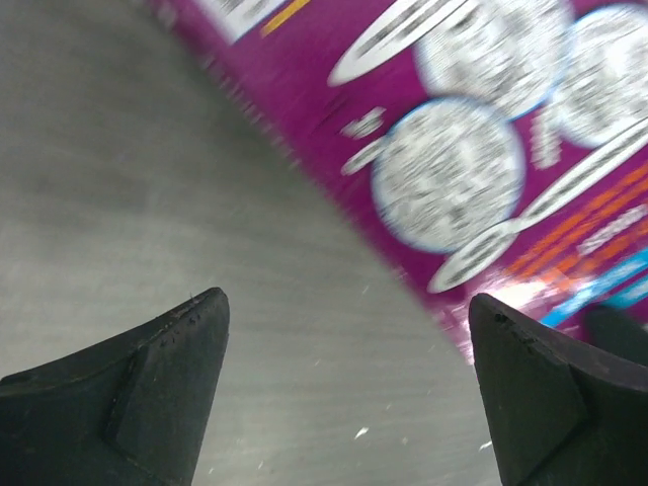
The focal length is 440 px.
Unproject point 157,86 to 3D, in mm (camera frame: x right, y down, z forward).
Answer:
(-59, -56, 159)

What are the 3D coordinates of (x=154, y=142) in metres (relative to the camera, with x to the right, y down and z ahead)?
(-0.063, -0.037, 0.167)

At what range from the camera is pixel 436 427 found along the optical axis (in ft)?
1.29

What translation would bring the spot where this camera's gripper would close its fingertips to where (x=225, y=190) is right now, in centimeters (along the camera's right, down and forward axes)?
(-5.0, -4.1, 4.0)

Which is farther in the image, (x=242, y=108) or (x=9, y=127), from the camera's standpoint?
(x=242, y=108)

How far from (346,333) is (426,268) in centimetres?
12.7

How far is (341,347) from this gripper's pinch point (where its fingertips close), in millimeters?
134

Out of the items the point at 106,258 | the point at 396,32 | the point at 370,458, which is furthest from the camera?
the point at 370,458

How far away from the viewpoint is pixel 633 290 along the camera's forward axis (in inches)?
6.09

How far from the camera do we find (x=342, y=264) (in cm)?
24.4

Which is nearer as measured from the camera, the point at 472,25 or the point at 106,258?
the point at 472,25

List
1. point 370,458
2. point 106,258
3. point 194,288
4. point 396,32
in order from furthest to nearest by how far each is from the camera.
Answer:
point 370,458 > point 194,288 > point 106,258 > point 396,32

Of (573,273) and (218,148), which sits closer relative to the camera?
(573,273)

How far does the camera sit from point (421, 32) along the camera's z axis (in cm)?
13.3

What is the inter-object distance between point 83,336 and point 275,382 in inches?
4.29

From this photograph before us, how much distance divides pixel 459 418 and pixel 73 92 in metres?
0.40

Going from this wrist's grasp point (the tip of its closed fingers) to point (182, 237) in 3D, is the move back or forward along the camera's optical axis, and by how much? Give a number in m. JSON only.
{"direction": "forward", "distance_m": 0.040}

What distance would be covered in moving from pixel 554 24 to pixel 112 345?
6.09 inches

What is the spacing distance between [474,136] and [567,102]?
33 mm

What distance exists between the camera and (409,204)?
14.8 cm

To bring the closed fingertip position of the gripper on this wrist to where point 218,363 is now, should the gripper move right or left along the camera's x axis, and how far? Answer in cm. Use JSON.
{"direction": "left", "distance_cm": 4.1}

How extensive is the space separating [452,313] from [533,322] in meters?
0.06

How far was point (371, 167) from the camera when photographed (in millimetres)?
145

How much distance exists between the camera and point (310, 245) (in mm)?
227

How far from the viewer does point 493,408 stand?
0.12 m

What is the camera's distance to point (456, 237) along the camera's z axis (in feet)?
0.50

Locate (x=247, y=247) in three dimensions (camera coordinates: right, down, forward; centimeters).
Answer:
(-3.5, 0.2, 20.7)
